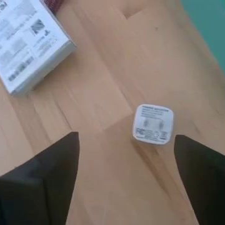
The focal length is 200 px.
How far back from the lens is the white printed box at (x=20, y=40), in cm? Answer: 21.7 cm.
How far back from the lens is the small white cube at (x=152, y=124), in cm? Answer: 17.3 cm.
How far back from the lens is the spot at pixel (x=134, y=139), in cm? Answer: 21.5 cm.
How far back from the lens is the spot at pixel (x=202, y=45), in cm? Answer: 21.7 cm.
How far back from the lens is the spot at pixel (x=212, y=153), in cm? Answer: 8.3 cm.
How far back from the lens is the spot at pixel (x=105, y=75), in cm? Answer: 22.8 cm.
